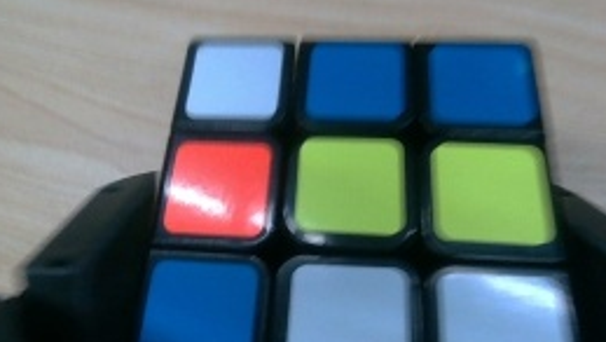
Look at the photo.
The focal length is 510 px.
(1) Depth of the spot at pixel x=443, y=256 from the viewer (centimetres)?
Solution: Approximately 6.5 cm.
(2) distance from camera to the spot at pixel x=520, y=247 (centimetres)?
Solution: About 6.4 cm from the camera.
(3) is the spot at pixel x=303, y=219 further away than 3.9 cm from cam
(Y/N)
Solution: Y.
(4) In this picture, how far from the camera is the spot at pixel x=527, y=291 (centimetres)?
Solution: About 6.2 cm.
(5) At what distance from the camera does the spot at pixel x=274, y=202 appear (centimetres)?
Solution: Around 6.9 cm.
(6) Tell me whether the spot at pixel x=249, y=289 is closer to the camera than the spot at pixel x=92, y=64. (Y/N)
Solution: Y.
